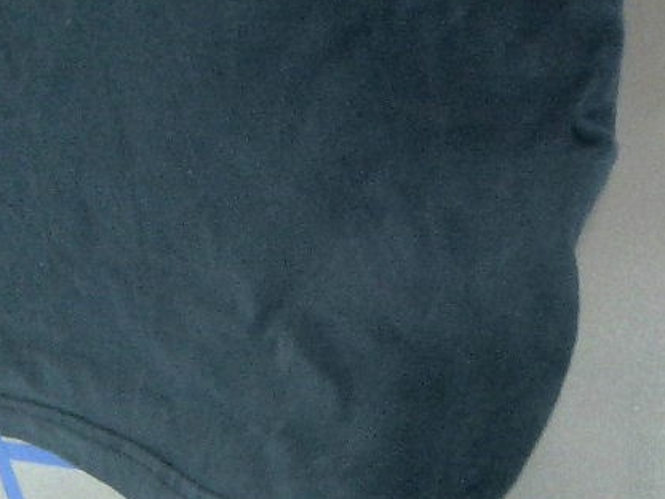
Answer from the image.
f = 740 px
**Question:** How far back from the lens is pixel (536,423)?
**Answer:** 212 mm

**Question:** What's the range from the camera to pixel (605,189)?
**Answer:** 198 mm

**Question:** How far from the camera would you say pixel (499,347) is?
**Answer:** 213 mm

**Question:** Estimate how far from the lens pixel (643,328) is.
**Answer:** 210 mm

